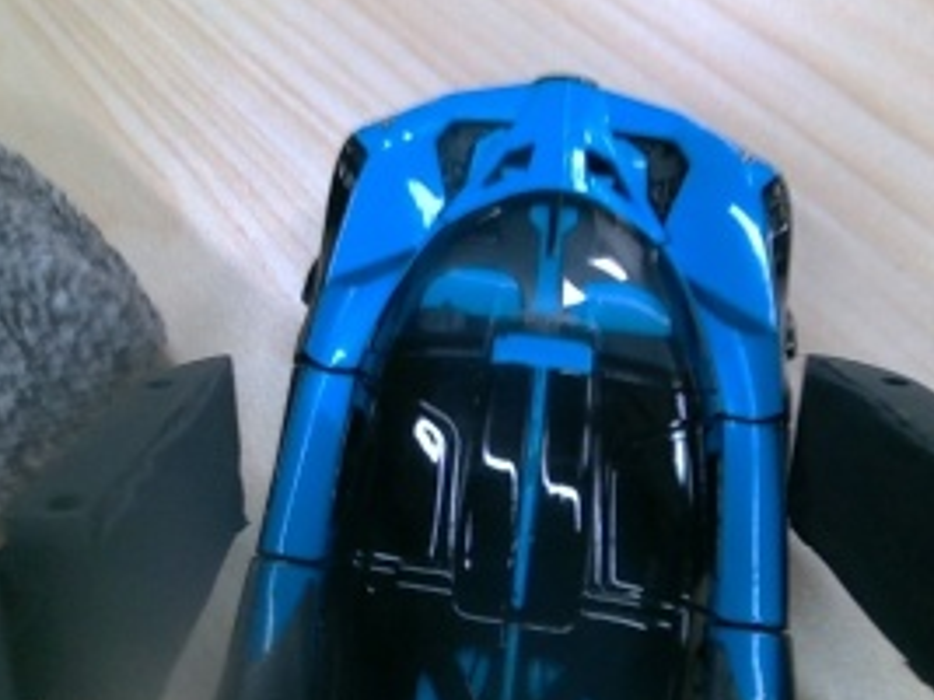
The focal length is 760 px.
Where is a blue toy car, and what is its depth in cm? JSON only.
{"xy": [515, 600], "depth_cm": 7.0}
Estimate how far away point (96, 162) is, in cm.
14.7
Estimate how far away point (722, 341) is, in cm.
9.0
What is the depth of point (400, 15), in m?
0.159
